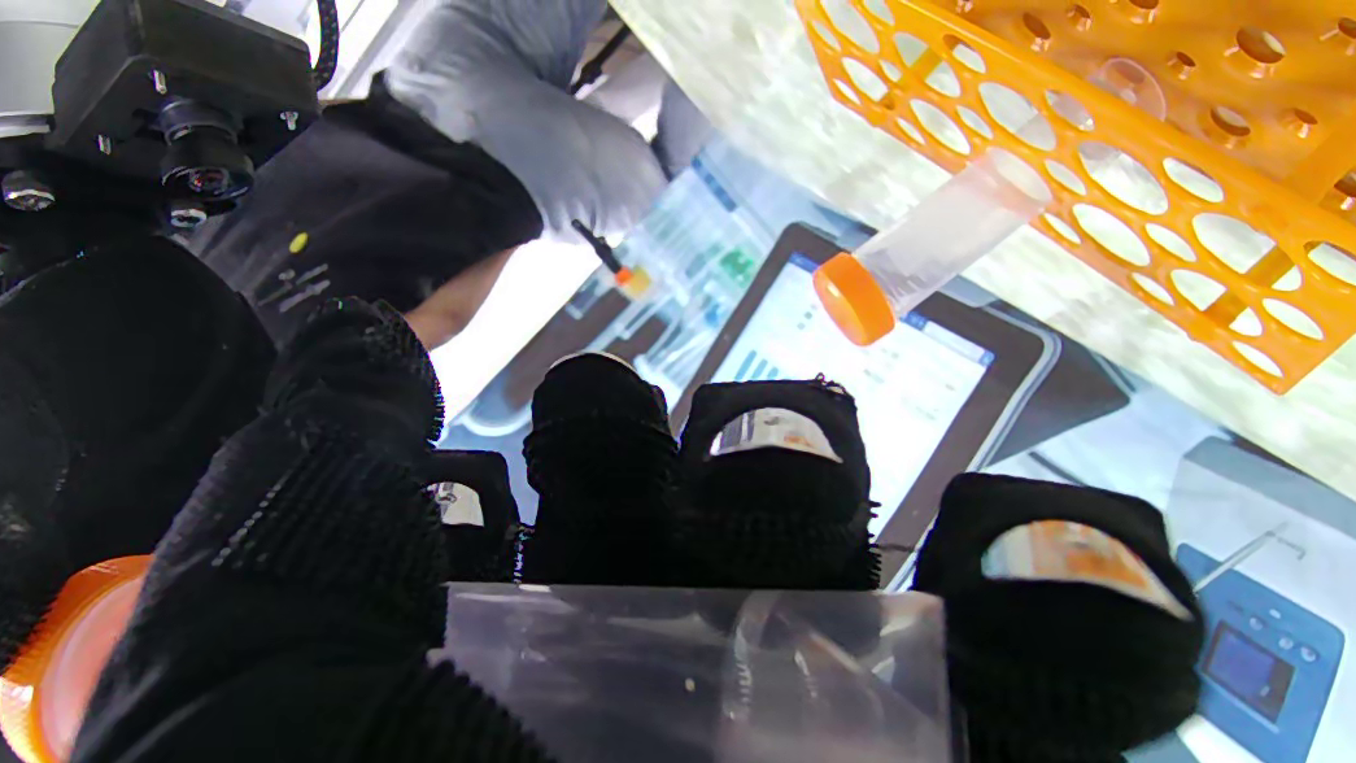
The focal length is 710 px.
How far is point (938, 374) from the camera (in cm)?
73.0
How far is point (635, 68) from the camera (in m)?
1.310
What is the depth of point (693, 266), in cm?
101.7
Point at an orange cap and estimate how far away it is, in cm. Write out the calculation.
Location: (858, 306)
Endpoints: (827, 261), (880, 337)
Span in the image = √((880 − 827)² + (337 − 261)²) = 93 px
Physical span ≈ 3.4 cm
Depth = focal length × physical span ÷ span in the image = 710 × 3.4 ÷ 93 = 26.0 cm
